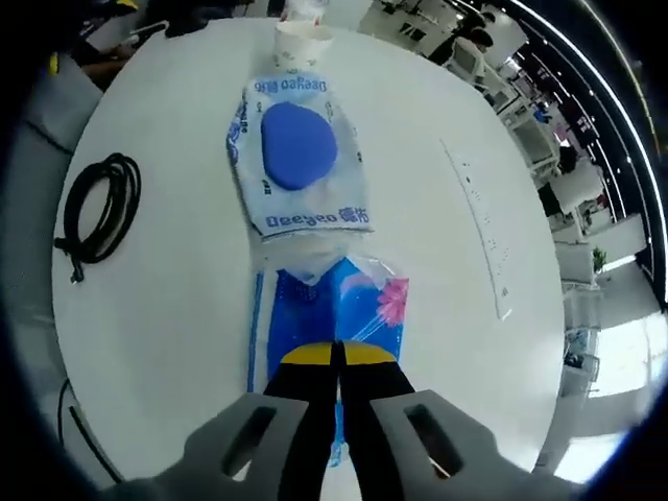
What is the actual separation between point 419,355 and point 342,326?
0.14m

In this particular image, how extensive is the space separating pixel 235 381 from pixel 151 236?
0.14m

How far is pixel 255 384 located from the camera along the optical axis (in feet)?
0.46

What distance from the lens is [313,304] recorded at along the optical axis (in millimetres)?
124

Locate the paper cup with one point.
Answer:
[301, 42]

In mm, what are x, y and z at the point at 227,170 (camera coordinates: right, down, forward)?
(-103, -70, 178)

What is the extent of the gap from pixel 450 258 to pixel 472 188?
6.30 inches

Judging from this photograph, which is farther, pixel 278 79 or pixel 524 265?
pixel 524 265

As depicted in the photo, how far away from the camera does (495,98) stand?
2104 millimetres

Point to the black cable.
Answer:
(99, 208)

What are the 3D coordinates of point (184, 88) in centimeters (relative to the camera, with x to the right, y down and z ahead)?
(-20.1, -20.7, 17.8)

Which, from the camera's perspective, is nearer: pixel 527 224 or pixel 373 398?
pixel 373 398

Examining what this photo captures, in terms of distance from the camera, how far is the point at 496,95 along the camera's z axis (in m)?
2.04

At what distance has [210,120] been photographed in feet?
0.60

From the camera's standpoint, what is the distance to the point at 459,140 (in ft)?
1.17

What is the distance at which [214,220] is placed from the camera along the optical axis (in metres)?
0.16

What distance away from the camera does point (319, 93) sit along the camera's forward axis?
22.6cm

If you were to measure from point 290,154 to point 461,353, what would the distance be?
11.74 inches

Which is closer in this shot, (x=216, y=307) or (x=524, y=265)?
(x=216, y=307)

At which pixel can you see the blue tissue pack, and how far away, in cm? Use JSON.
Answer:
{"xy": [325, 323], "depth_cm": 11.6}
